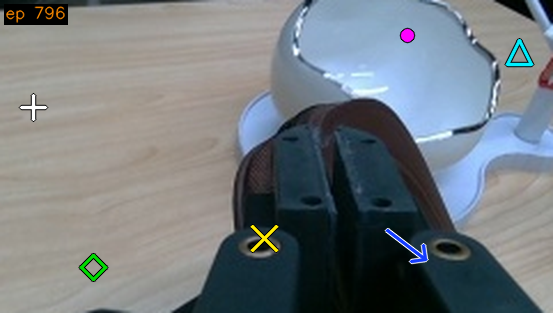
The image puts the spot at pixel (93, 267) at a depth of ten inches.
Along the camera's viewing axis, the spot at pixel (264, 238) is three inches out.
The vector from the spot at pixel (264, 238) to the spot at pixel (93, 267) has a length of eight inches.
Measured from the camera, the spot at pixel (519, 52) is twenty-two inches away.
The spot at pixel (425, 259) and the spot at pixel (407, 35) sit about eleven inches from each other.
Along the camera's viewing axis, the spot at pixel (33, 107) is thirteen inches out.
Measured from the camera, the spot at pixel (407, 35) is thirteen inches away.
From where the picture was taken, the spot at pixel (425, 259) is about three inches away.
